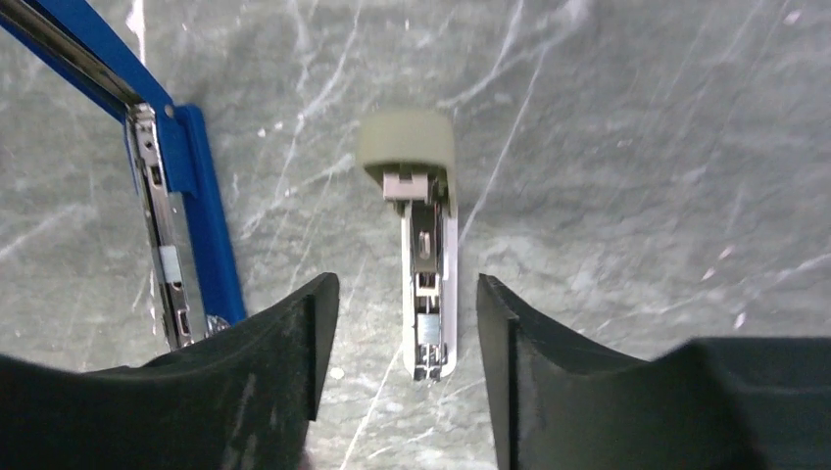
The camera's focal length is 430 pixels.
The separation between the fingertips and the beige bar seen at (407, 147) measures 54 mm.
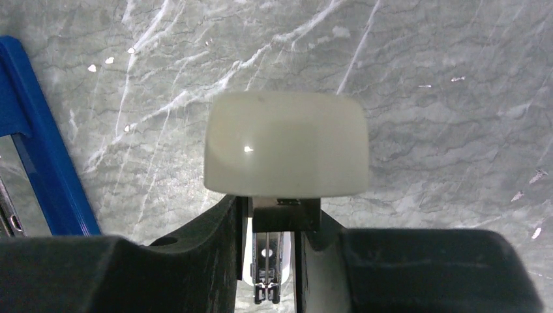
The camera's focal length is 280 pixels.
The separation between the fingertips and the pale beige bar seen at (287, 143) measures 70 mm.
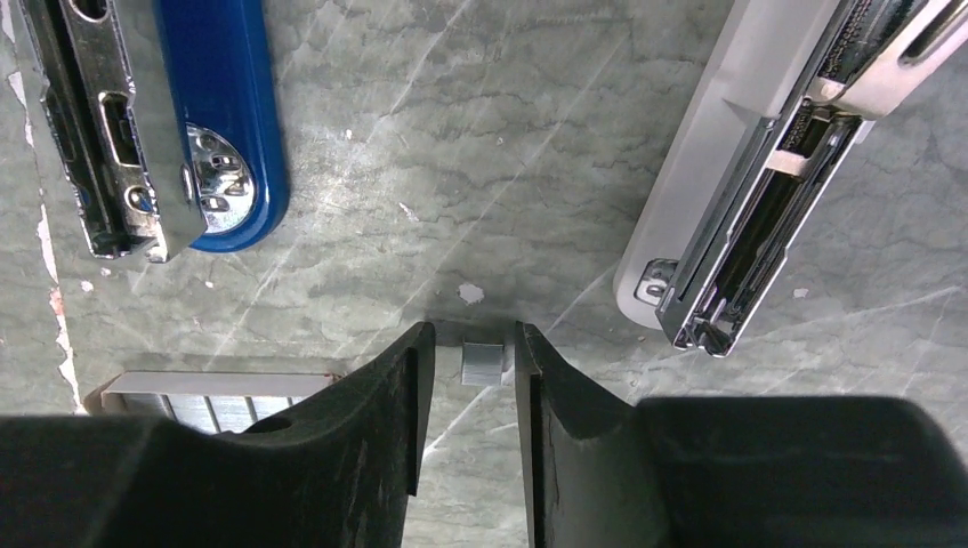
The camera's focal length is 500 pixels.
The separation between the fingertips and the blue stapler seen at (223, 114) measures 86 mm.
